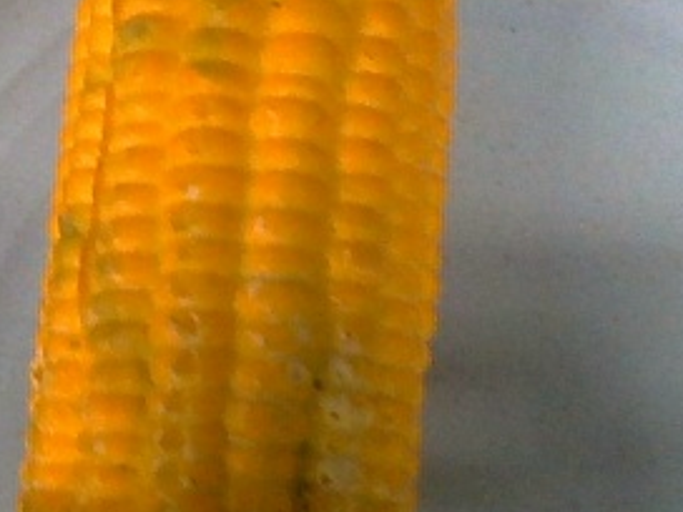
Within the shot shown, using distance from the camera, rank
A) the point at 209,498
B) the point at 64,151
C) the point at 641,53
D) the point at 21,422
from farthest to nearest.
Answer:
1. the point at 641,53
2. the point at 21,422
3. the point at 64,151
4. the point at 209,498

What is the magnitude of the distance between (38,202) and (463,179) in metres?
0.065

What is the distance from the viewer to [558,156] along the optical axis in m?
0.160

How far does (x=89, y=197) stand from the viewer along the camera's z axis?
112 mm

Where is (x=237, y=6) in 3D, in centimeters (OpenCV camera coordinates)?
(-1.2, -2.7, 11.3)

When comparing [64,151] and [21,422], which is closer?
[64,151]

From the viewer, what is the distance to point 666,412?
0.489 ft

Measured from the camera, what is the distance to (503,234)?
156mm

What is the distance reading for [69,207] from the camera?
0.113 m

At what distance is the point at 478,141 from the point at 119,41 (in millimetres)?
65

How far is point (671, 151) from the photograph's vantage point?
0.527 ft

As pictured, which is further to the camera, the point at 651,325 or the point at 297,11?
the point at 651,325

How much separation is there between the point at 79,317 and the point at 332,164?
0.105 ft

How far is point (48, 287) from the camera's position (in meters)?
0.113

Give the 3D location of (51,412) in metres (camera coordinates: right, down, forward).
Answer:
(-0.032, 0.017, 0.106)

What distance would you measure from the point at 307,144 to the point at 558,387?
0.062 m

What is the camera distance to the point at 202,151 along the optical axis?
4.21 inches
